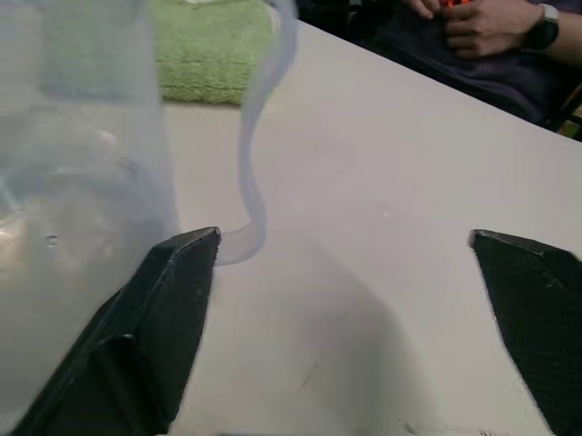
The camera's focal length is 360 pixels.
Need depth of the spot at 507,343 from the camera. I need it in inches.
around 3.3 in
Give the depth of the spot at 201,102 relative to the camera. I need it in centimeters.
around 21.0 cm
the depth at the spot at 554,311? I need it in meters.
around 0.068 m
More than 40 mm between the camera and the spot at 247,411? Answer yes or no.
yes
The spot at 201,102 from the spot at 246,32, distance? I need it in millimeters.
around 67 mm
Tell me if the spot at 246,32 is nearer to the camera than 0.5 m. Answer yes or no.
yes
